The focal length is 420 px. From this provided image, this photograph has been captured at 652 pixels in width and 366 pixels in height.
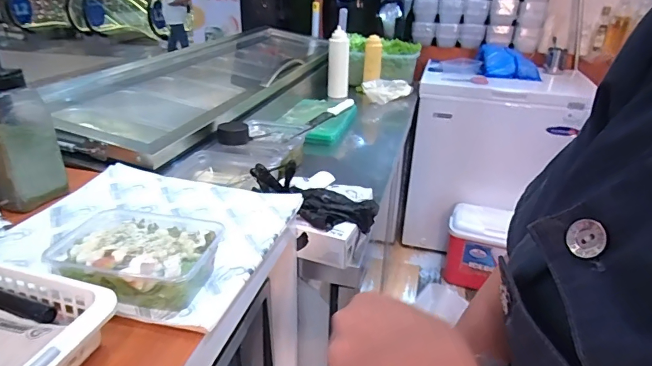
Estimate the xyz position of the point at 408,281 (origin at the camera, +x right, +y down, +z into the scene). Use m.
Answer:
(0.350, 0.418, 1.791)

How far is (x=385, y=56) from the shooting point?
166.3 cm

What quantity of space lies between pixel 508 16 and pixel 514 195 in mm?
823

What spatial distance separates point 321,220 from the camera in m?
0.698

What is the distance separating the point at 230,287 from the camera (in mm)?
485

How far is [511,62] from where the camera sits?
1766mm

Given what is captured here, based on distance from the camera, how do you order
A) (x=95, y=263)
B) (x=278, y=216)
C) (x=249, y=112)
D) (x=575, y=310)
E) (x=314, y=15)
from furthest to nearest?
1. (x=314, y=15)
2. (x=249, y=112)
3. (x=278, y=216)
4. (x=95, y=263)
5. (x=575, y=310)

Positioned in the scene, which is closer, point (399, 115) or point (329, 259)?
point (329, 259)

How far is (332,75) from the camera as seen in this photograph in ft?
5.386

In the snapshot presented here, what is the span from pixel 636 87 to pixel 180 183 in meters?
0.639

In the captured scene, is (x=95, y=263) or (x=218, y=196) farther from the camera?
(x=218, y=196)

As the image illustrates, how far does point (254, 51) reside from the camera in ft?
5.662

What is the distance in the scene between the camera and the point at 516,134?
1.715 meters

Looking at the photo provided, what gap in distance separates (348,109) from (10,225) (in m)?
0.977

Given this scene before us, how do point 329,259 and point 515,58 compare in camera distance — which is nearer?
point 329,259

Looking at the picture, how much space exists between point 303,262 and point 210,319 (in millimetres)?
305

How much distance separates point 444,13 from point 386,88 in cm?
66.5

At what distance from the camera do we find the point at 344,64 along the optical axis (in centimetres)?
158.5

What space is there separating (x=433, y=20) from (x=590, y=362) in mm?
2065

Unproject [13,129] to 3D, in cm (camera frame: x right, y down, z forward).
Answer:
(-44.8, -7.7, 60.7)

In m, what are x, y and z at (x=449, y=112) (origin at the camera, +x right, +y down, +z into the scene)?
(0.494, -0.281, 1.687)

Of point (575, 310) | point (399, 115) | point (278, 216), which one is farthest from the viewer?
point (399, 115)

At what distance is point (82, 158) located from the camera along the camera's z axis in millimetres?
783
